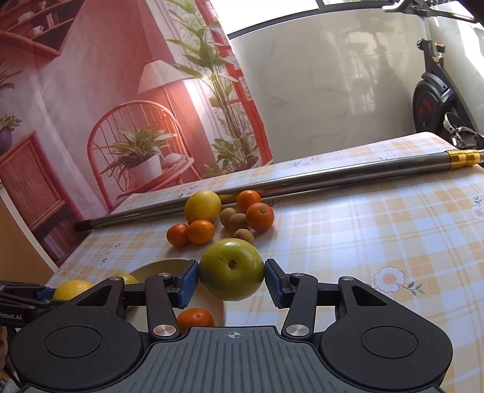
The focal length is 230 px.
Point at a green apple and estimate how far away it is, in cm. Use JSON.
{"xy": [230, 267], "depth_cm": 13.1}
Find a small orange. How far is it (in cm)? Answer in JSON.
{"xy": [200, 231], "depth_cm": 31.4}
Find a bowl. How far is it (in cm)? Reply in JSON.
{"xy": [202, 299], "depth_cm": 23.0}
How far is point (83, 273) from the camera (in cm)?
38.4
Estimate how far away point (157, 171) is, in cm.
87.4
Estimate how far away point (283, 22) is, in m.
0.935
